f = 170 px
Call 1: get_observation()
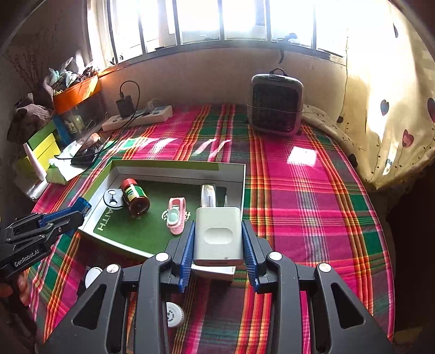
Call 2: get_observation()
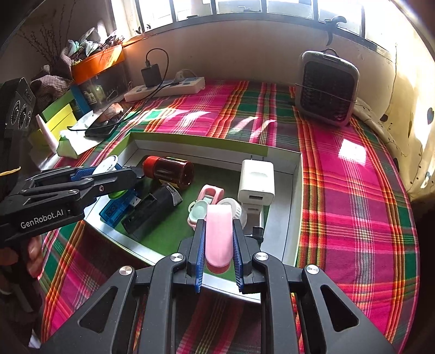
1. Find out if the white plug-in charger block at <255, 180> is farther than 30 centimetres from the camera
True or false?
false
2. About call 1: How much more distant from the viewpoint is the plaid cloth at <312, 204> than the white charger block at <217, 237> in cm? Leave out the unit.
10.9
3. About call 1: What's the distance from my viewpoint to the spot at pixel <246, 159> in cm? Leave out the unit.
29.5
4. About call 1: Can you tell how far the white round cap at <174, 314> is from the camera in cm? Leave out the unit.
11.7
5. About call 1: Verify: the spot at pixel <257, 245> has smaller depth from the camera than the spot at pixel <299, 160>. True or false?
true
